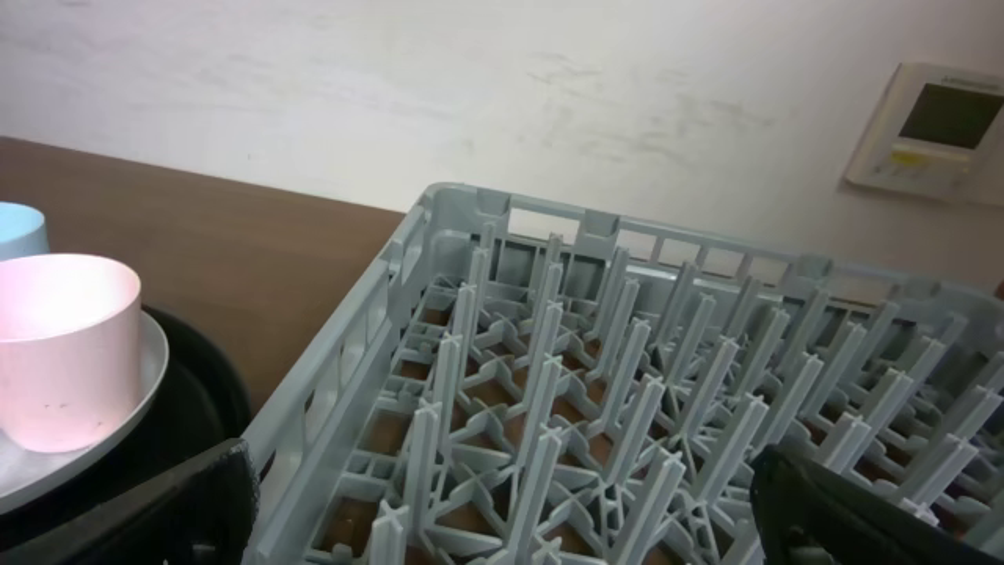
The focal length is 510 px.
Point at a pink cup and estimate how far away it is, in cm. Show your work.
Pixel: (68, 292)
Edge pixels: (70, 255), (70, 449)
Size in pixels = 449 - 255 = 194 px
Actual size ≈ 10.2 cm
Depth = focal length * actual size / size in pixels = 510 * 10.2 / 194 = 26.8 cm
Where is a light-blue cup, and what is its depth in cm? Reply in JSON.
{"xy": [25, 234], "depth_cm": 28.1}
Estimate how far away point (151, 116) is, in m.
0.608
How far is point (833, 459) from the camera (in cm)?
32.7
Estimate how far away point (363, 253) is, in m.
0.520
